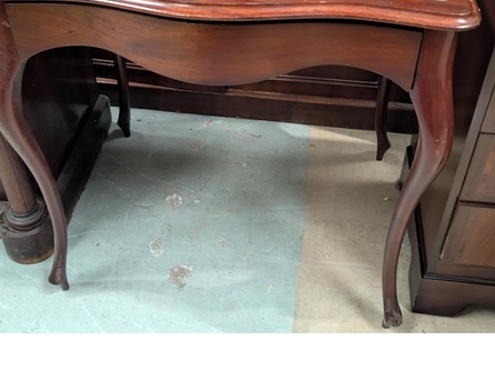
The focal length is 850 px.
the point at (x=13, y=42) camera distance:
4.6 ft
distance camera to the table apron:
4.2 ft
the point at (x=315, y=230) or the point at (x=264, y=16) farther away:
The point at (x=315, y=230)
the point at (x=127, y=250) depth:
6.0 ft
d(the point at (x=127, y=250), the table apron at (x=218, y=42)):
2.3 ft
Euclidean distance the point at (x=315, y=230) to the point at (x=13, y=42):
2.7 ft
